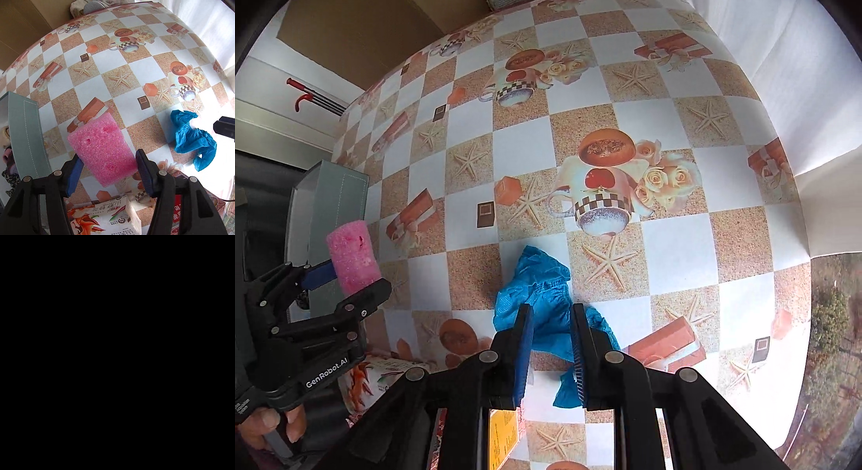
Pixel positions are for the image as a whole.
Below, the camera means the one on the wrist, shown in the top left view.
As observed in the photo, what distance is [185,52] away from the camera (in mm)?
228

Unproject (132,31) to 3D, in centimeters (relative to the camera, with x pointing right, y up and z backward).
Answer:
(4.5, 24.3, -24.3)

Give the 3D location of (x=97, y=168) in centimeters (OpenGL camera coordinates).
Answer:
(-1.9, -4.8, -9.6)

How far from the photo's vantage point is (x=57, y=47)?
0.247 meters

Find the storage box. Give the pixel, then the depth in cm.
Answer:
(26, 135), 16.0 cm

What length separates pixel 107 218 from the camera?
0.130 meters

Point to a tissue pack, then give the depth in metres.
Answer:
[105, 216], 0.133 metres

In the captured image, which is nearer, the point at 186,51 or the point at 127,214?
the point at 127,214

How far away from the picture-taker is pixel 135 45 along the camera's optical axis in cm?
23.5

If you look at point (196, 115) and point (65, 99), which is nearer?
point (196, 115)

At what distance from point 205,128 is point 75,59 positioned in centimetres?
35.7

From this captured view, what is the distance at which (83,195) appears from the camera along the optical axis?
19.5cm

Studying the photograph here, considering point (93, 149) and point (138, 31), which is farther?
point (138, 31)

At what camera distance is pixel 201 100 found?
21.0 cm

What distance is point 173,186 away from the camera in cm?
5.9

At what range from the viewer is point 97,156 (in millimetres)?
95

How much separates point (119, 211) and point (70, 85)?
0.271 meters

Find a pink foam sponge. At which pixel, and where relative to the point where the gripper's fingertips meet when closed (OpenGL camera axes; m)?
(102, 148), offset (-0.005, 0.014, 0.033)

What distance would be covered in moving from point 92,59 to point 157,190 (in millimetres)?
269

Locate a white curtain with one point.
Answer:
(221, 32)

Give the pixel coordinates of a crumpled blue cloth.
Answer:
(190, 137)

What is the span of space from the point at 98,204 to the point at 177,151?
0.199 metres
